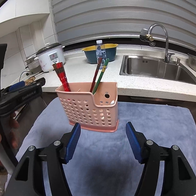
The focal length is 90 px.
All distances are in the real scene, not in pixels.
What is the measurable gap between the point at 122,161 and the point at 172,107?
298mm

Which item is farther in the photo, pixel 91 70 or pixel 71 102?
pixel 91 70

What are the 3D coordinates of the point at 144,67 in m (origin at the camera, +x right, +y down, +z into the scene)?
(0.410, -0.277, 0.727)

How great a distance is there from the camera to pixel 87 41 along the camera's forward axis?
0.879 metres

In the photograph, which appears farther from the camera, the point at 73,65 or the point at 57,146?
the point at 73,65

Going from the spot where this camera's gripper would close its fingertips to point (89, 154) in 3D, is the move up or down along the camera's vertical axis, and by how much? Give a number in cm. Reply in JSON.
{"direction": "down", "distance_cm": 12.0}

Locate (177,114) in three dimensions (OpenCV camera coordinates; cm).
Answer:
(30.7, 6.3, 26.1)

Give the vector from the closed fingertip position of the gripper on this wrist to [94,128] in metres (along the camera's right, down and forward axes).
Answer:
(-0.019, 0.058, 0.166)

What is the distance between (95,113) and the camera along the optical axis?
0.259m

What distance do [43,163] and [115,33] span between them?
1024 millimetres

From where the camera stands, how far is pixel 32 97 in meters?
0.118

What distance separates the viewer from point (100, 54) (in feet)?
1.609

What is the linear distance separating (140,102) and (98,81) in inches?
9.26

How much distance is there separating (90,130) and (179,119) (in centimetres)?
33.4

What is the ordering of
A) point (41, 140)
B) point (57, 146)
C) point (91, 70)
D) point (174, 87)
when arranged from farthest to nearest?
point (91, 70) > point (174, 87) > point (41, 140) > point (57, 146)

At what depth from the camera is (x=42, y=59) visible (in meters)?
0.634

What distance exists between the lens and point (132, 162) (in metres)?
0.187

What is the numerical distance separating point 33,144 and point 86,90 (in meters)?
0.304

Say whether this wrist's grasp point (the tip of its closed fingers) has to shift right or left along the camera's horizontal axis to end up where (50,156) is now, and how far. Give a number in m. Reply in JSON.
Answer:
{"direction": "left", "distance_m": 0.048}

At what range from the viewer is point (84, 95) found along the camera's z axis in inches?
8.98

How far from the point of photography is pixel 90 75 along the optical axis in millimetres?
507

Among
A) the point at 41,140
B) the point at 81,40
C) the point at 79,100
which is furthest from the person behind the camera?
the point at 81,40

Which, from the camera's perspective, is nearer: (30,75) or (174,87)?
(174,87)

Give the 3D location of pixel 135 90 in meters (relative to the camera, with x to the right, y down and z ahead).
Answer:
(0.152, -0.032, 0.359)

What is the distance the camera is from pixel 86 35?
0.797m

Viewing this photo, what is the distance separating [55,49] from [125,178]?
34.43 inches

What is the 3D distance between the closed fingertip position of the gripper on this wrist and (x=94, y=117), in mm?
137
